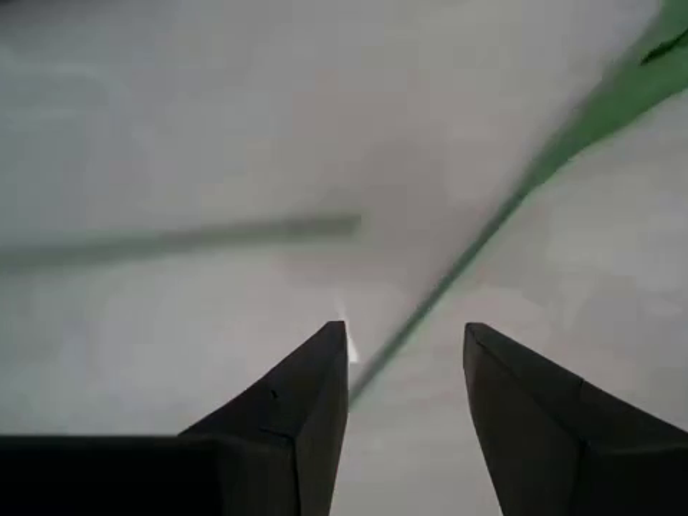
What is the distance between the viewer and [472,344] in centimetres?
9.6

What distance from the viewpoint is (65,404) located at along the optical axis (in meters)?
0.23

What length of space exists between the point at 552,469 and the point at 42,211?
225 millimetres

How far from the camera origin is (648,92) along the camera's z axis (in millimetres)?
164

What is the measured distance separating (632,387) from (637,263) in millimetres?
52

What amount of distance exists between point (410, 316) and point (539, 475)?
0.13 meters

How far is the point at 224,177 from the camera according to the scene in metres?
0.20

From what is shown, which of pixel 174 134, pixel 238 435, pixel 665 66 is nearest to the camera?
pixel 238 435

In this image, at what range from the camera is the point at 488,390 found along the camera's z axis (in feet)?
0.28

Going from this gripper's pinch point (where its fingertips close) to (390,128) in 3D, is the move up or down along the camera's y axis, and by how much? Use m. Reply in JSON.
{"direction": "up", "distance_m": 0.070}

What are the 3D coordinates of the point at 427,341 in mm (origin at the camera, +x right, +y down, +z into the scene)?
(35, 35, 194)

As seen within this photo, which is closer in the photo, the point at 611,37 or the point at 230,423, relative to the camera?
the point at 230,423

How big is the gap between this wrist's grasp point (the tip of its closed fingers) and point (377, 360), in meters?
0.09

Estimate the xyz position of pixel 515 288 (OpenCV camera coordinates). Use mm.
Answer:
(69, 12, 184)

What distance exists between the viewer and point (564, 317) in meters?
0.18

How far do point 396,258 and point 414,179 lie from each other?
0.03 m

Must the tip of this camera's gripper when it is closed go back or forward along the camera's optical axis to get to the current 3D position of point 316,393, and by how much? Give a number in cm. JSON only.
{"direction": "back", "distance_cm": 3.9}

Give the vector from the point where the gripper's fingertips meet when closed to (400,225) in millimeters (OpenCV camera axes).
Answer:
(7, -32, 79)

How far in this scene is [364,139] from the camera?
0.602 ft

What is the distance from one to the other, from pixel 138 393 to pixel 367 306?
0.12 meters

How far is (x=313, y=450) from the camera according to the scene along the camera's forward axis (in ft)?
0.22

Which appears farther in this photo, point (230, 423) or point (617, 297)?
point (617, 297)

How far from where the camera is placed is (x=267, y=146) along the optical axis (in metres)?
0.19

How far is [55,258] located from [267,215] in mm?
101

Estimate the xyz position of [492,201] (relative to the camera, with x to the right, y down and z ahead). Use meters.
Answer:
(0.058, -0.022, 0.180)

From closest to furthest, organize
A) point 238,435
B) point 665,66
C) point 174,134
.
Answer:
point 238,435 → point 665,66 → point 174,134

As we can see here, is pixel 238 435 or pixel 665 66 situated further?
pixel 665 66
